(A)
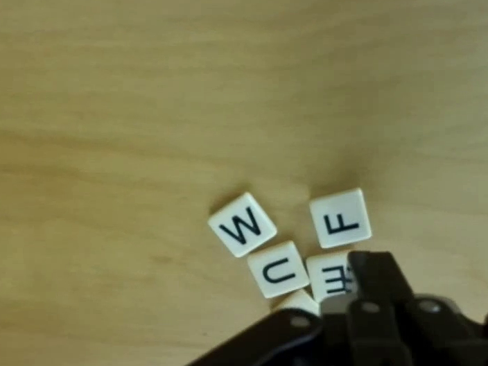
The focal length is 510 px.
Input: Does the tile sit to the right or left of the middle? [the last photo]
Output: right
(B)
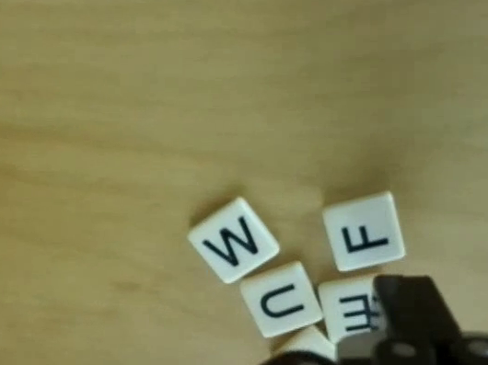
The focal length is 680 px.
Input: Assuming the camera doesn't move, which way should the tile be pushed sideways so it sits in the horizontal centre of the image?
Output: left
